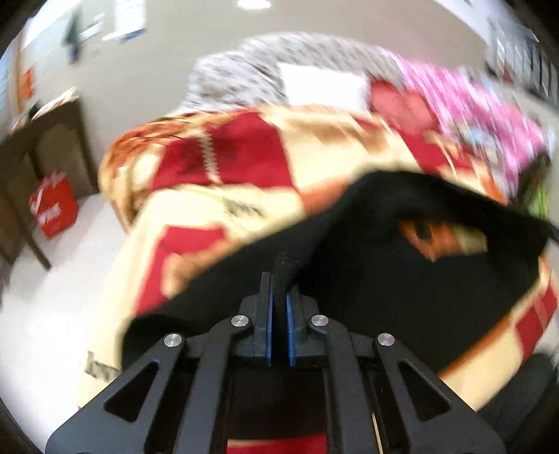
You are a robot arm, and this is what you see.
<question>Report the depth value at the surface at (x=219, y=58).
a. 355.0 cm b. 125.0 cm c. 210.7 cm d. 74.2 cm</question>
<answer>d.</answer>
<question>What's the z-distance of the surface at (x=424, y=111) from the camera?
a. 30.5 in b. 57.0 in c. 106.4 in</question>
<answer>a.</answer>
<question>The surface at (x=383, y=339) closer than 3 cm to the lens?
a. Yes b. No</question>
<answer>b.</answer>
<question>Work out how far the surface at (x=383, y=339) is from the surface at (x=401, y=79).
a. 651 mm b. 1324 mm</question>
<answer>b.</answer>
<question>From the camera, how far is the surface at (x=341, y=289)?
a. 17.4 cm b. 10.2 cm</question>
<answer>a.</answer>
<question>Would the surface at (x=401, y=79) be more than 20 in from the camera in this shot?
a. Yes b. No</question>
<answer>a.</answer>
